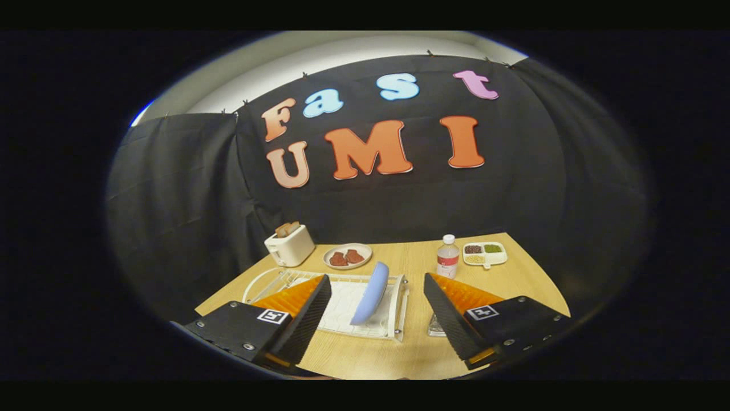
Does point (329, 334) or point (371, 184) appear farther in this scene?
point (371, 184)

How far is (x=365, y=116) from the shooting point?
0.653m

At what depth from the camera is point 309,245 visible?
2.614ft

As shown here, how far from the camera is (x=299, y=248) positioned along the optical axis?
72.7 cm

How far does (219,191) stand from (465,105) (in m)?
1.313

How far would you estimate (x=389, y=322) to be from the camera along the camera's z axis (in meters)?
0.277

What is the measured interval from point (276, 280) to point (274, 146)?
2.419 feet

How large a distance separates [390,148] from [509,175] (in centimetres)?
50.3

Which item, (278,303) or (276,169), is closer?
(278,303)

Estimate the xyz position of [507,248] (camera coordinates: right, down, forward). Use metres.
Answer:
(0.524, 0.153, 0.561)

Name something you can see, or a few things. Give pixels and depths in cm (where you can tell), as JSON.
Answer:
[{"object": "light-blue plate", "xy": [372, 293]}, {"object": "clear bottle", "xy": [447, 258]}, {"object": "wooden table", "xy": [365, 357]}, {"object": "white divided tray", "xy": [484, 254], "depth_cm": 54.9}, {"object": "small round dish", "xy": [348, 257], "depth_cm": 70.7}, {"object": "white toaster", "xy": [290, 245], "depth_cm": 67.1}]

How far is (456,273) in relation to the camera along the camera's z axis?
1.685ft

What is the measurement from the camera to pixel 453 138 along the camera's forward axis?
603mm

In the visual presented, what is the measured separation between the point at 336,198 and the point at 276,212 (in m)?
0.431

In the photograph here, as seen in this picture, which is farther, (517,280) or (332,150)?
(332,150)

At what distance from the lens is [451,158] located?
634 mm

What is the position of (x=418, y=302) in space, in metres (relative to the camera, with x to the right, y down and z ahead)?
(0.130, 0.275, 0.438)

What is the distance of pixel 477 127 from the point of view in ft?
1.832
